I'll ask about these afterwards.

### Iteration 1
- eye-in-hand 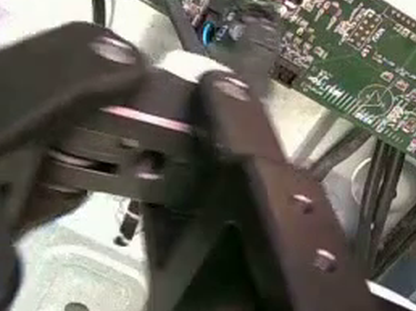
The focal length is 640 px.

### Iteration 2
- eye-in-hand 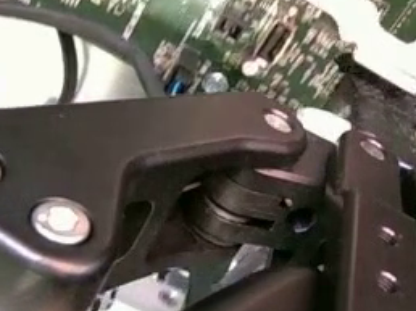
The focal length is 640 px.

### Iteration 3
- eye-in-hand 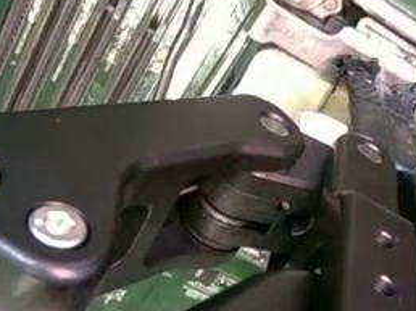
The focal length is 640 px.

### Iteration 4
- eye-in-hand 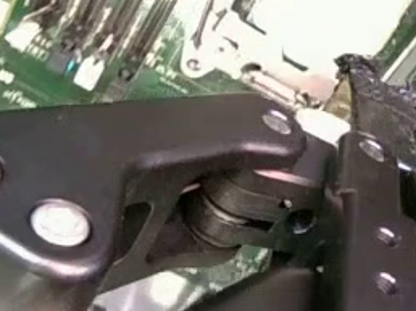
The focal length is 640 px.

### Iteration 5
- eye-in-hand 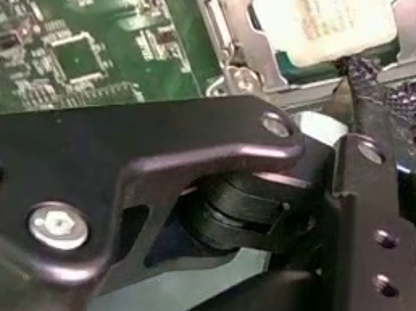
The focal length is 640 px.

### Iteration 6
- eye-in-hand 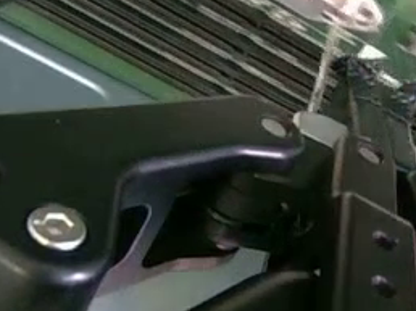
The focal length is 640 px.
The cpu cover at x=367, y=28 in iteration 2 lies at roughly 187 mm from the camera.
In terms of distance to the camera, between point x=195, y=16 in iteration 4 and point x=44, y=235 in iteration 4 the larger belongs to point x=195, y=16 in iteration 4.
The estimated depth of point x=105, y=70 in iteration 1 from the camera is 100 mm.
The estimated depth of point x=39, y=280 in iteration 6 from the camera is 70 mm.
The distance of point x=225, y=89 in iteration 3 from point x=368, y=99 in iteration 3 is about 37 mm.
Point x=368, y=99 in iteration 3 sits 145 mm from the camera.
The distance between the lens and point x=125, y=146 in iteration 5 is 91 mm.
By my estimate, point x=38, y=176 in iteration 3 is 79 mm from the camera.
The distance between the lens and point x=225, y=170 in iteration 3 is 104 mm.
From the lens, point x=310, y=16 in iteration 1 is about 200 mm away.
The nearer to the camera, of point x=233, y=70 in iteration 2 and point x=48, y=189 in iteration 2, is point x=48, y=189 in iteration 2.
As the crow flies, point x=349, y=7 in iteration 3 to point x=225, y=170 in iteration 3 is 63 mm.
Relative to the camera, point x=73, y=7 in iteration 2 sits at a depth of 198 mm.
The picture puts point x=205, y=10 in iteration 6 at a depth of 205 mm.
